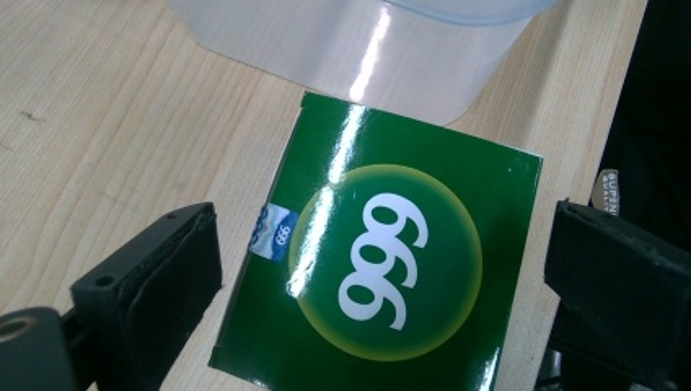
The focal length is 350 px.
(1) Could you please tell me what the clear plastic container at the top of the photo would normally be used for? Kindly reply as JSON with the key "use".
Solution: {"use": "holding or storing things"}
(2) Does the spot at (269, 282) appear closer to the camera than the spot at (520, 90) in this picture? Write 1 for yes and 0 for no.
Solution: 1
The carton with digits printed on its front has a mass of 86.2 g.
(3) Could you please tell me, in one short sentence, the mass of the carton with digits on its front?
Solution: The carton has a mass of 86.2 g.
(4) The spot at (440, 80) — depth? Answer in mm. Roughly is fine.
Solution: 148 millimeters.
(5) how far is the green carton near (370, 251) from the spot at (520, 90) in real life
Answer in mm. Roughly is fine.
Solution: 145 millimeters.
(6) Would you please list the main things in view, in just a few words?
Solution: Carton, plastic container, table, black gripper fingers
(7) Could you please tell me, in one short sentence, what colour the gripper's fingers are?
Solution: The gripper's fingers are black.
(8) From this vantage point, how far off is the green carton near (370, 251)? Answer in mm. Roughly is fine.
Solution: 100 millimeters.
